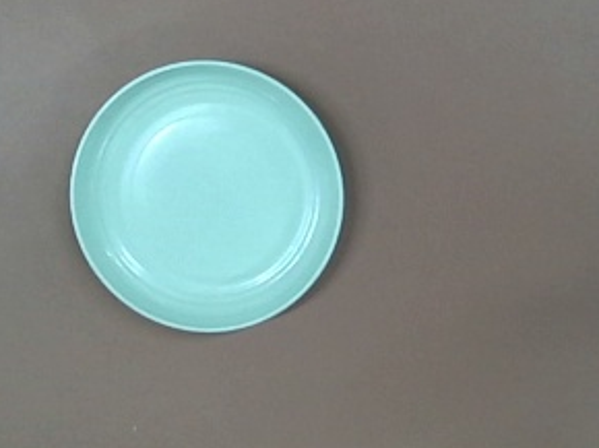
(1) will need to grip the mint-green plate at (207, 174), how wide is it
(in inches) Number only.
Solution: 7.8
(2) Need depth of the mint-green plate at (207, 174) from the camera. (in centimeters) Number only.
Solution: 60.0
